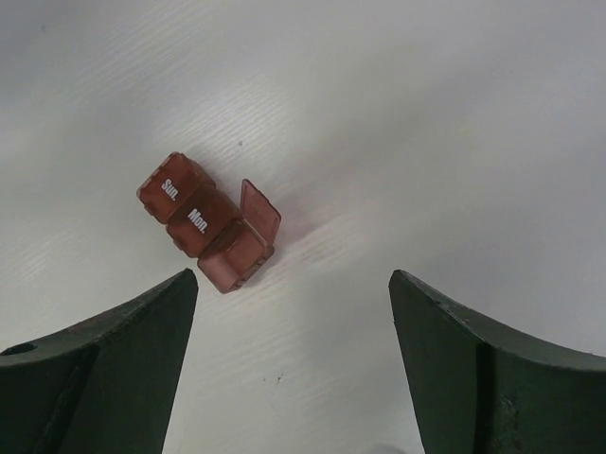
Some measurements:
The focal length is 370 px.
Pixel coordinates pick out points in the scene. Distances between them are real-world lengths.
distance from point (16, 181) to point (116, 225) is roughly 4 in
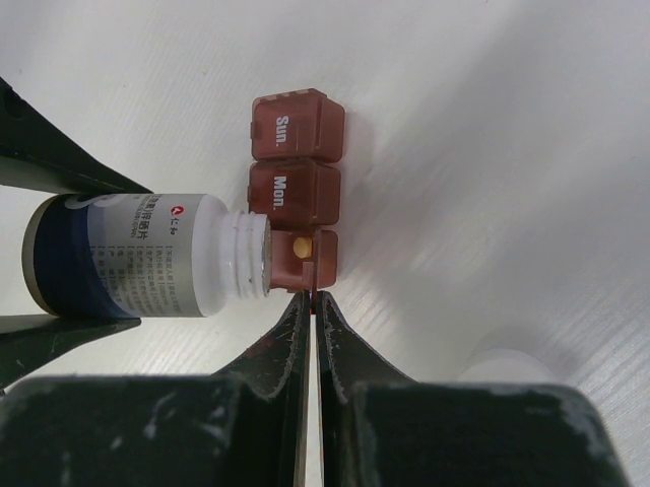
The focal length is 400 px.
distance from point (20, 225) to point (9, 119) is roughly 10 in
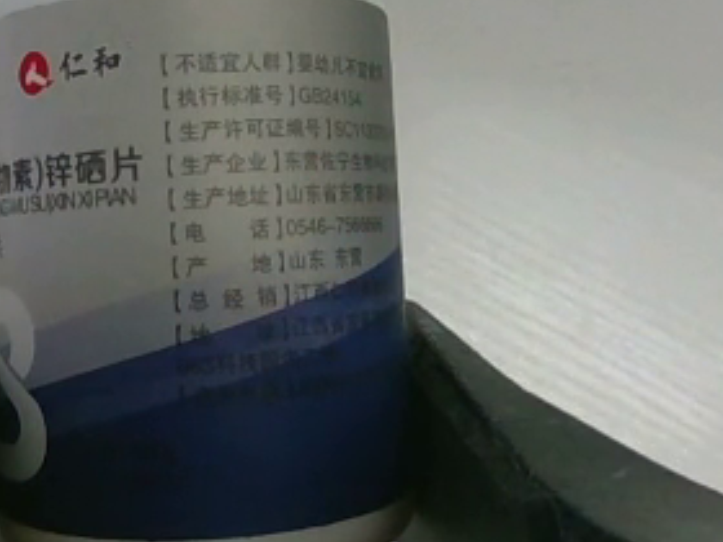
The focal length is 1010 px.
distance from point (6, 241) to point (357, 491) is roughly 2 in
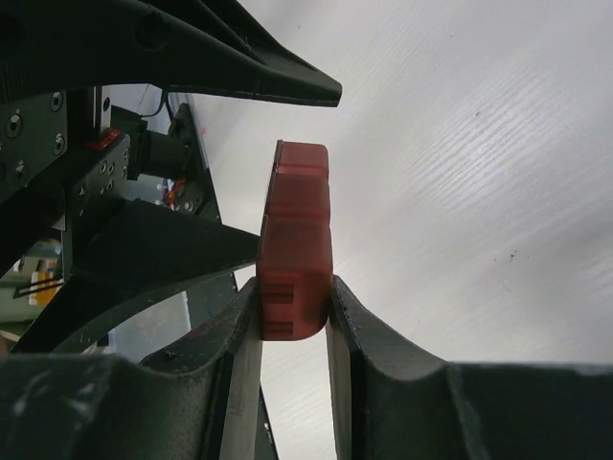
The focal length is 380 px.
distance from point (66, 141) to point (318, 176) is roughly 4 in
